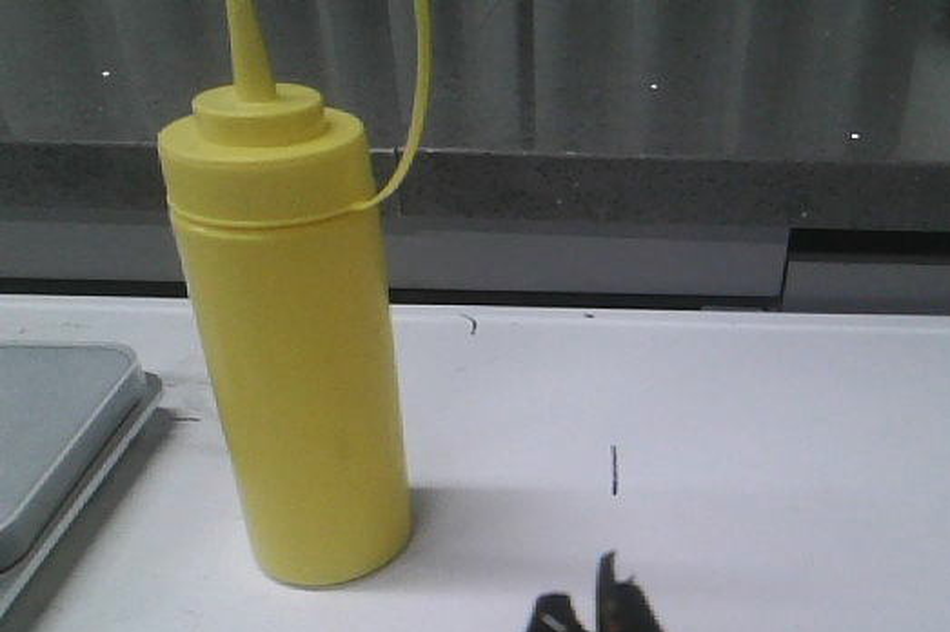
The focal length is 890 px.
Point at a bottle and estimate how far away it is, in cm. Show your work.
Location: (267, 167)
Edge pixels: (195, 307), (385, 274)
Apparent size = √((385 - 195)² + (307 - 274)²) = 193 px
True size ≈ 5.8 cm
Distance = focal length × true size / apparent size = 890 × 5.8 / 193 = 26.7 cm
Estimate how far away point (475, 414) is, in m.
0.444
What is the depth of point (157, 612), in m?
0.326
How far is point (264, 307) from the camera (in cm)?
27.1
